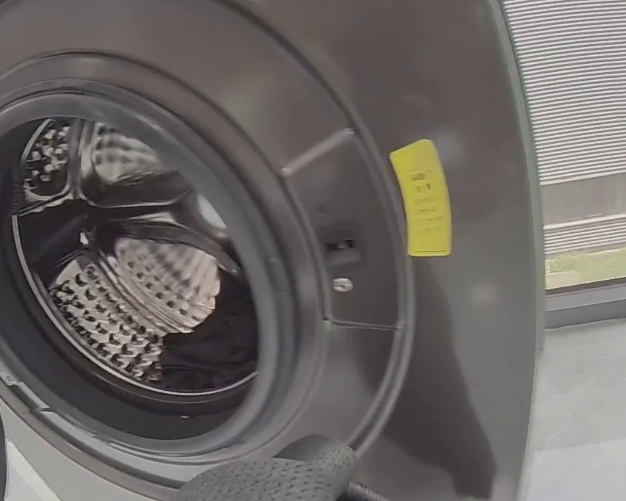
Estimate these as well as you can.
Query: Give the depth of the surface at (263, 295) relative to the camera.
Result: 9 in.
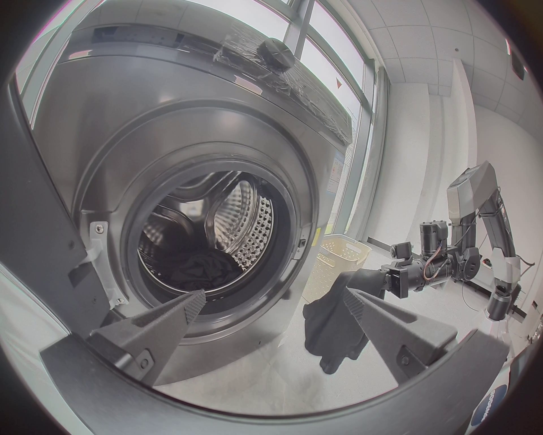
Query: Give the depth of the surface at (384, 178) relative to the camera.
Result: 72 in.
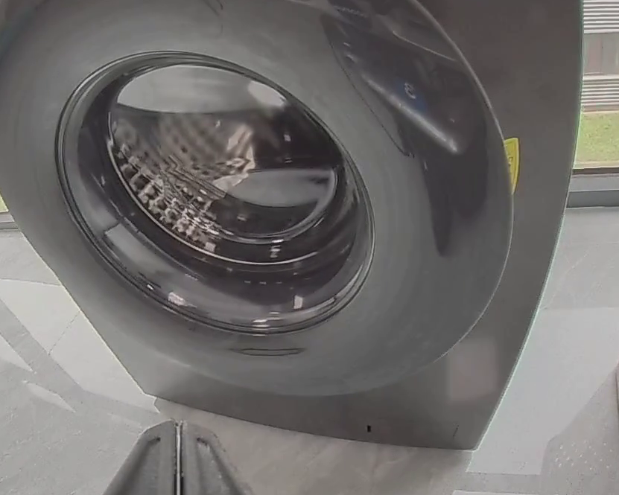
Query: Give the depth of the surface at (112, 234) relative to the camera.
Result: 16 in.
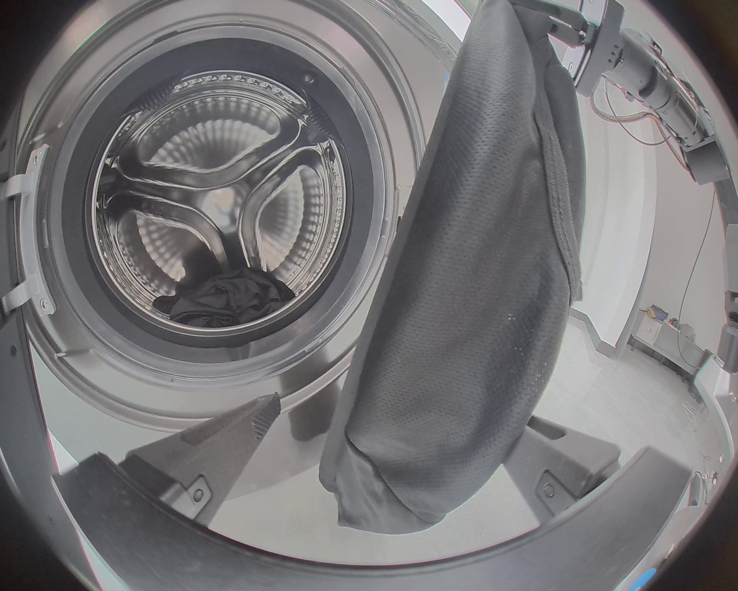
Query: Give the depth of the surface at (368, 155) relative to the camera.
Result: 7 in.
